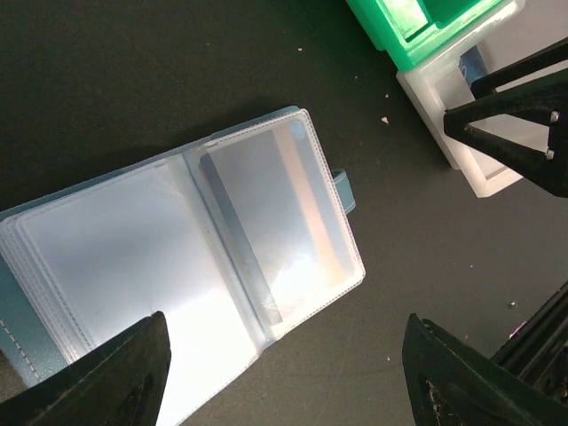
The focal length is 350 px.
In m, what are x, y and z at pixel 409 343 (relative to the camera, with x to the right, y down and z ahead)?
(0.033, 0.034, 0.091)

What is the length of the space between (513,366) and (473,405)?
1.197 ft

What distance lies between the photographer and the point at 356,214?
0.719ft

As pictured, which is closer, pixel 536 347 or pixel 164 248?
pixel 164 248

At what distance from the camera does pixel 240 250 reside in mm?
152

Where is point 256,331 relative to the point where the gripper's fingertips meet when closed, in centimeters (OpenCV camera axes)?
(-1.3, 1.9, 6.0)

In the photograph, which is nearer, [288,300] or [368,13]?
[288,300]

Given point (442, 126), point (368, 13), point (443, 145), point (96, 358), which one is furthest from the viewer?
point (443, 145)

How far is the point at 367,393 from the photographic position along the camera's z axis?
0.219m

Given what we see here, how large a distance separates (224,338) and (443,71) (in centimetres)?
19.4

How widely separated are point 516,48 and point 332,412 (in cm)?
35.5

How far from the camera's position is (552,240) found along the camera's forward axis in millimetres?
434

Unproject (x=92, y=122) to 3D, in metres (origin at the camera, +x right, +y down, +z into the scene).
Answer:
(-0.074, -0.036, 0.133)

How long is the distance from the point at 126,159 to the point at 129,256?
0.135ft

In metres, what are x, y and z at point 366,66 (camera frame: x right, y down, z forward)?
(0.054, -0.100, 0.231)

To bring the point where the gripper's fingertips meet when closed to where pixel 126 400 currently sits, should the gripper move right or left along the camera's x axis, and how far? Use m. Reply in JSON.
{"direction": "left", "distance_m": 0.035}

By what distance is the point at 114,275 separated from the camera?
0.120 m

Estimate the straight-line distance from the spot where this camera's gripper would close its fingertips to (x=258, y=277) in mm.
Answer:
62

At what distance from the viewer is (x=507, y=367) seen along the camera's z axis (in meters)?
0.339

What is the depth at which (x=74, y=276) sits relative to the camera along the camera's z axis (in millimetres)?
112

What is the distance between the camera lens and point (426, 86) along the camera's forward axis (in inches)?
8.31

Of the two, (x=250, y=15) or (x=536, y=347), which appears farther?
(x=536, y=347)

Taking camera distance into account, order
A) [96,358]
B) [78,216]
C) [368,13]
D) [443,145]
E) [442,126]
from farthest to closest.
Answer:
[443,145] > [442,126] > [368,13] > [78,216] > [96,358]

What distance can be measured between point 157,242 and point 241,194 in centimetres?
4.2

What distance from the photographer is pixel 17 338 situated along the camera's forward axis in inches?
4.55

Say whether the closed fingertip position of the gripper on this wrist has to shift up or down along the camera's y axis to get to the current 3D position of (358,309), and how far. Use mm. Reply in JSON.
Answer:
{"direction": "down", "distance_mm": 25}

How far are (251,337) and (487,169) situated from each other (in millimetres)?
207
